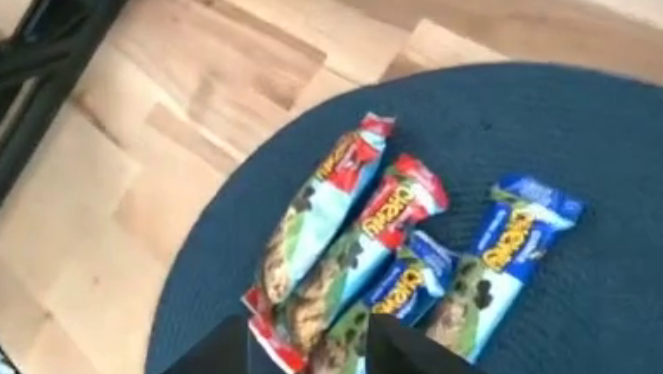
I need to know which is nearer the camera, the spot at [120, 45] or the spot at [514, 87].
Of the spot at [514, 87] and the spot at [120, 45], the one nearer the lens is the spot at [514, 87].
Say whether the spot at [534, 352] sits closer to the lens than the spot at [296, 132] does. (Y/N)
Y
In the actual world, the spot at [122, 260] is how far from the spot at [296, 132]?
A straight line from the spot at [122, 260] to the spot at [296, 132] would be 15 centimetres long.
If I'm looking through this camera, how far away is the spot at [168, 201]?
From the lens, the spot at [168, 201] is about 38 centimetres away.
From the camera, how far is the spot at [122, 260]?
The range from the camera to the spot at [122, 260] is 38 centimetres.
